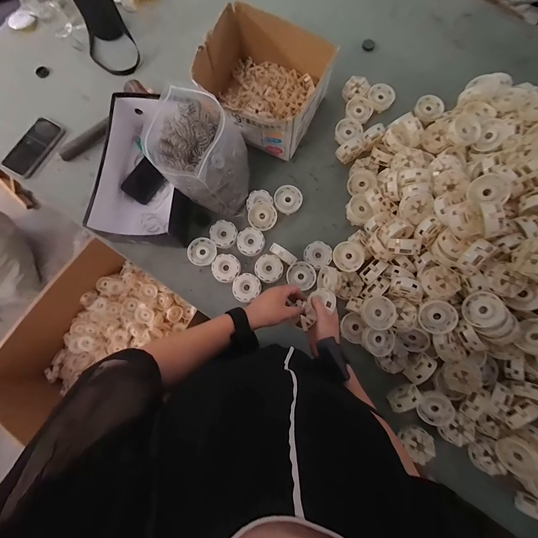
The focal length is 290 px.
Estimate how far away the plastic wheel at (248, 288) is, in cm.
68.4
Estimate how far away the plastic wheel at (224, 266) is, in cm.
69.3
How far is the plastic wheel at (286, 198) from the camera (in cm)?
72.7
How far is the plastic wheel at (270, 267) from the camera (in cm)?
69.4
